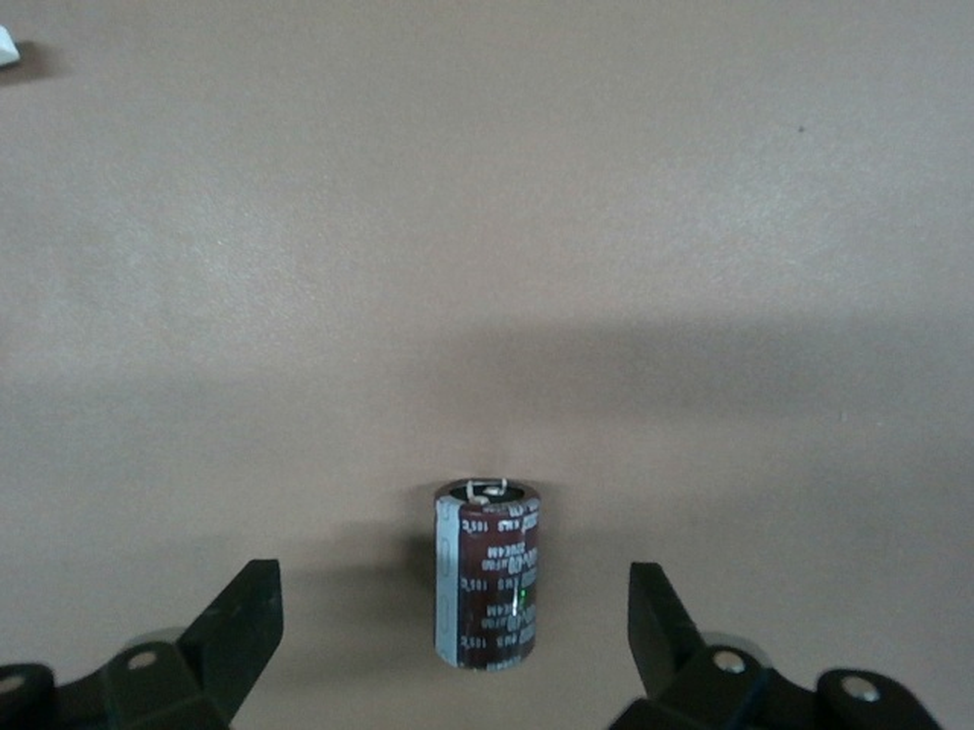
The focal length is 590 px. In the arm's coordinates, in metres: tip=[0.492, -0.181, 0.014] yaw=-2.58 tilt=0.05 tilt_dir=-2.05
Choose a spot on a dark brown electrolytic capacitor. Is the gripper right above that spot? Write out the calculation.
Dark brown electrolytic capacitor: pixel (489, 575)
Where the gripper would land: (454, 594)
Error right in the picture ≈ 0.010 m
Error up in the picture ≈ 0.008 m
Picture right, in the arm's axes = (cos(yaw), sin(yaw)) = (cos(-2.58), sin(-2.58)) = (-0.846, -0.533)
Picture up, in the arm's axes = (-sin(yaw), cos(yaw)) = (0.533, -0.846)
Move = error right * picture right + error up * picture up = 0.010 * (-0.846, -0.533) + 0.008 * (0.533, -0.846) = (-0.004, -0.012) m
Target = tip + move = (0.492, -0.181) + (-0.004, -0.012) = (0.488, -0.193) m
Distance to move = sqrt((-0.004)^2 + (-0.012)^2) = 0.013 m
Lined up (within 0.02 m)? 0.013 < 0.02, so yes
